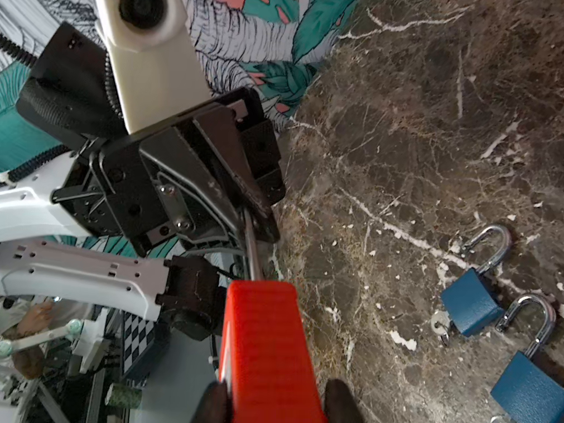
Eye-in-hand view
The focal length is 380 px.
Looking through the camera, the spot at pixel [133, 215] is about 20.8cm away.
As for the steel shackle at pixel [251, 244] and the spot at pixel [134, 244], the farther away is the spot at pixel [134, 244].
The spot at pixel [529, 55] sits 33.3cm from the camera.
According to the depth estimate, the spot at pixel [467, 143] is 35.8cm from the camera.
